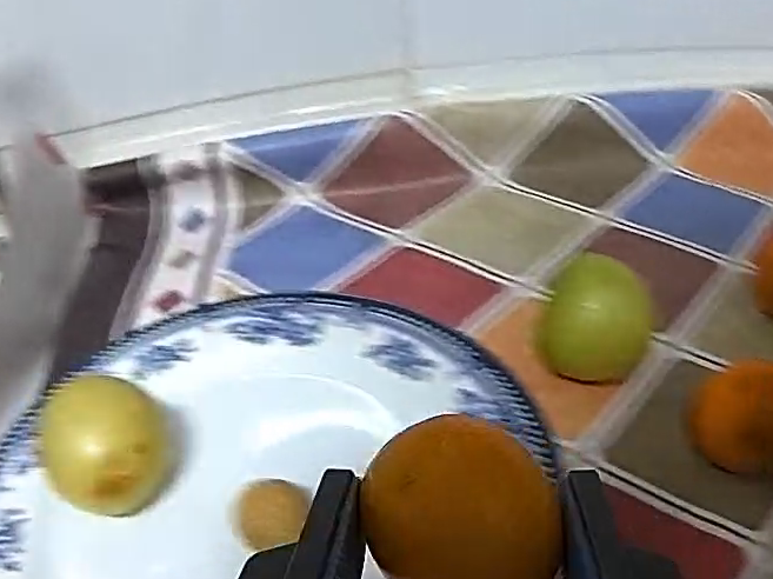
[request] If each object's y is its pixel distance from the top edge of the image, which is farther from zero, the green fruit located at column 594, row 332 or the yellow fruit located at column 104, row 444?
[reply] The yellow fruit.
[request] If you stood where the camera is, facing the same way, which way, right or left, would you turn your head to look straight at the yellow fruit located at column 104, row 444?
[reply] Left.
[request] Counting pixel rows from the top of the image, which of the green fruit located at column 594, row 332 or the small orange located at column 464, row 528 has the higher row index?
[reply] The small orange.
[request] When painting this scene from back to front, would the green fruit located at column 594, row 332 be painted after the small orange located at column 464, row 528?
[reply] No.
[request] With x increasing rightward, is the step dx from the image centre to the green fruit located at column 594, row 332 positive?
[reply] Yes.
[request] Splitting the photo down the middle, which half would be safe to throw away if the green fruit located at column 594, row 332 is needed, left or right?
[reply] Left.
